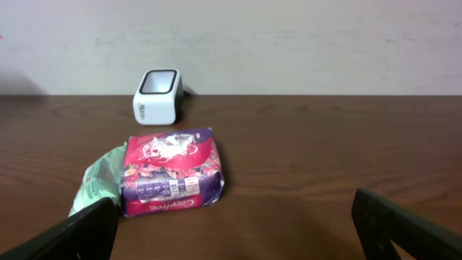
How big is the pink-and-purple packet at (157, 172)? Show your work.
Physical size ≈ 12.0 cm
Opposite edges: (122, 178), (220, 163)
Size in the image = √((220 − 122)² + (178 − 163)²) = 99 px
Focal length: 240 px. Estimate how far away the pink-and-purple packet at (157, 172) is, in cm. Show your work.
Depth = focal length × physical size ÷ size in the image = 240 × 12.0 ÷ 99 = 29.1 cm
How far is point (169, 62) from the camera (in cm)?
58.4
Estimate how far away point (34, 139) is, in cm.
47.2
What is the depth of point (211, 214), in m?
0.30
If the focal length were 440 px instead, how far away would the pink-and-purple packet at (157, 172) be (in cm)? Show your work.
Depth = focal length × physical size ÷ size in the image = 440 × 12.0 ÷ 99 = 53.3 cm
